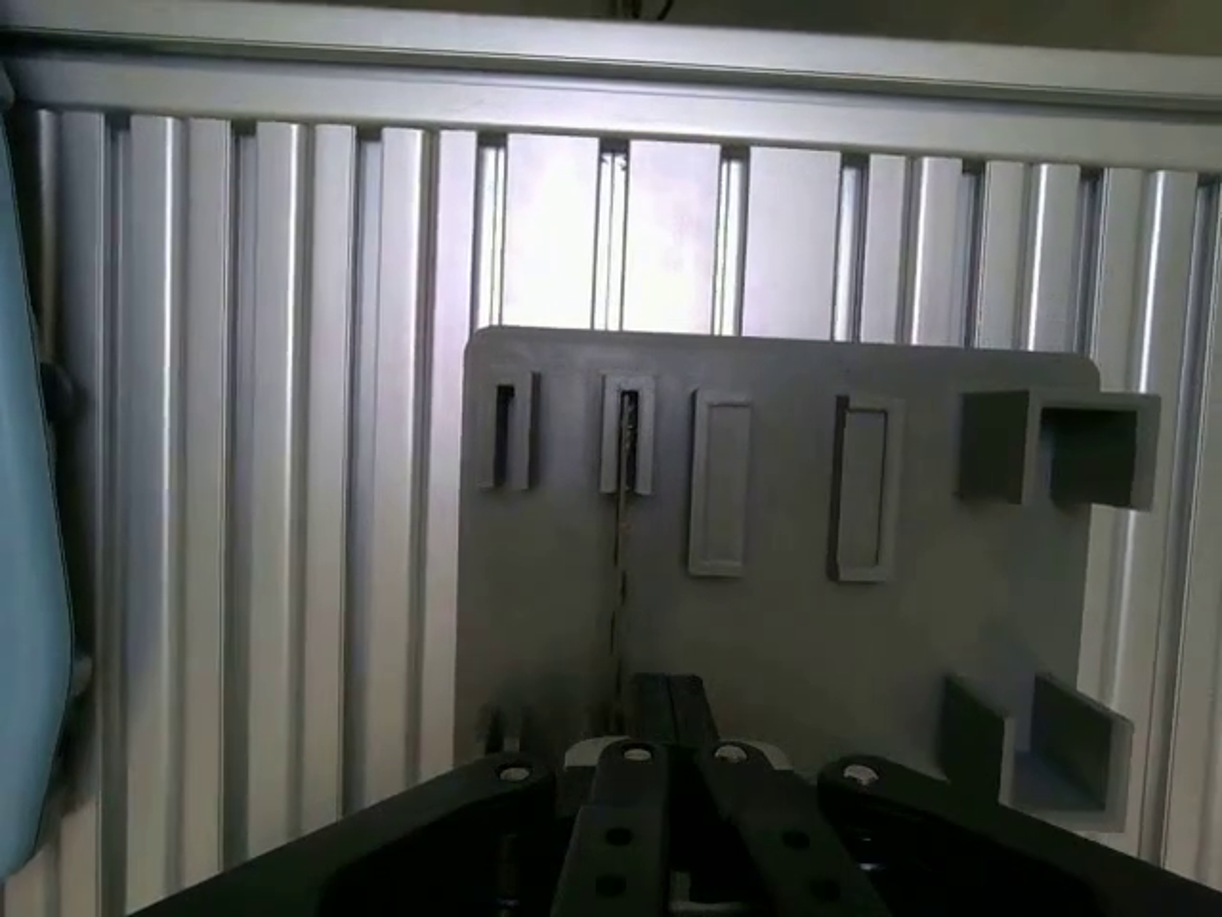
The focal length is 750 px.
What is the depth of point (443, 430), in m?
0.246
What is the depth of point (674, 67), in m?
0.243
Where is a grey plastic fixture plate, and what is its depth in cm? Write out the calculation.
Pixel: (860, 516)
Endpoints: (460, 538), (1082, 591)
Size in pixels = sqrt((1082 - 460)**2 + (591 - 538)**2) = 624 px
Actual size ~ 20.7 cm
Depth = focal length * actual size / size in pixels = 750 * 20.7 / 624 = 24.9 cm
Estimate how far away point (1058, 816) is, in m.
0.217
